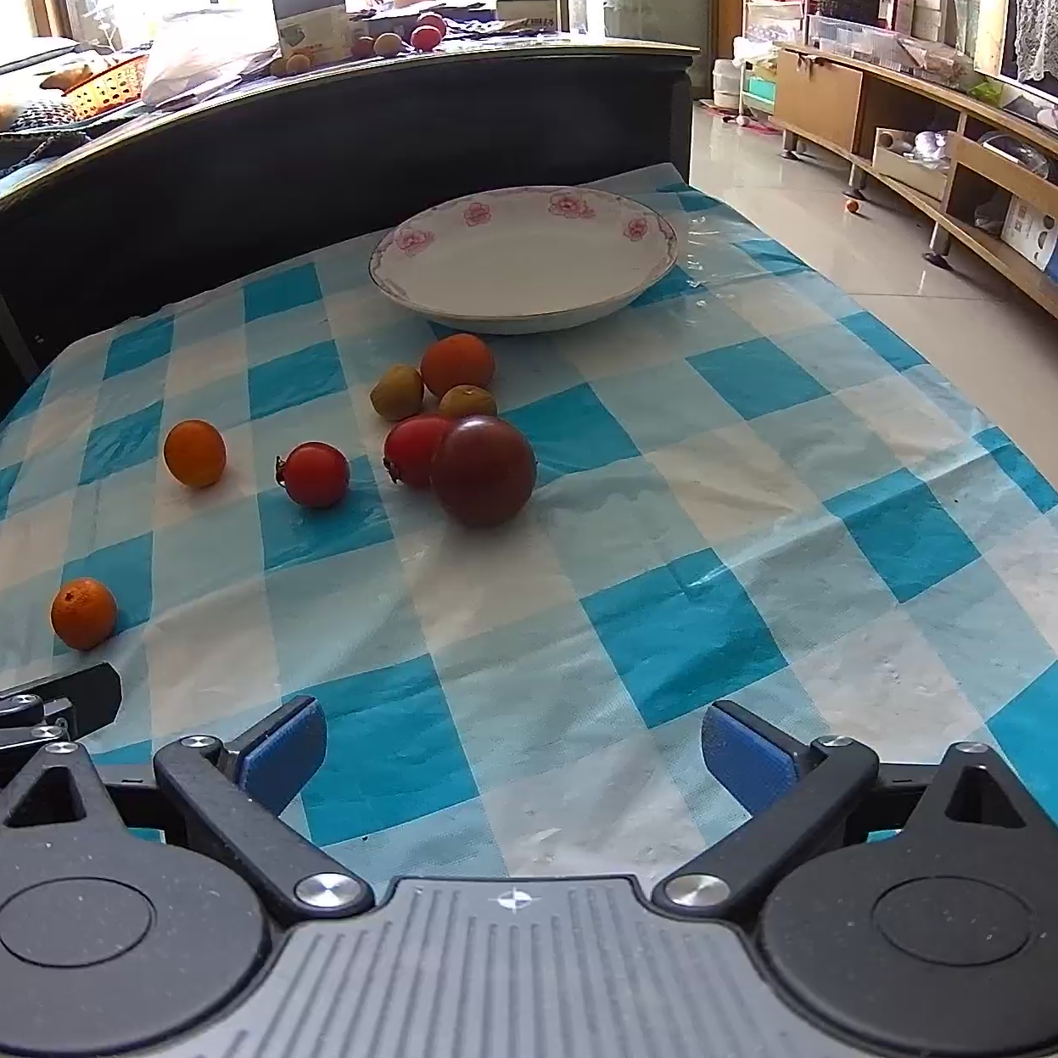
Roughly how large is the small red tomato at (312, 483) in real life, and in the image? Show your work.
Real span ~ 2.8 cm
Opposite edges: (312, 442), (312, 507)
Span in the image = 507 - 442 = 65 px
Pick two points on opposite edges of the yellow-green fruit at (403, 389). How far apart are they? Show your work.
Real span ~ 2.6 cm
Opposite edges: (371, 403), (422, 382)
Span in the image = sqrt((422 - 371)**2 + (403 - 382)**2) = 55 px
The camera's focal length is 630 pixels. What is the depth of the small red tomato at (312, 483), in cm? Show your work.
Distance from the camera = focal length * real span / span in the image = 630 * 2.8 / 65 = 27.1 cm
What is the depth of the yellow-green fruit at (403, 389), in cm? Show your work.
Distance from the camera = focal length * real span / span in the image = 630 * 2.6 / 55 = 29.8 cm
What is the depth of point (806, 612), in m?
0.206
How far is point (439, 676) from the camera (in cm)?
20.8
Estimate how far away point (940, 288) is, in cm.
93.6
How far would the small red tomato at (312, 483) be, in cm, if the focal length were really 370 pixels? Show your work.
Distance from the camera = focal length * real span / span in the image = 370 * 2.8 / 65 = 15.9 cm
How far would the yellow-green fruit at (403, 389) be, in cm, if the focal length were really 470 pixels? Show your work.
Distance from the camera = focal length * real span / span in the image = 470 * 2.6 / 55 = 22.2 cm
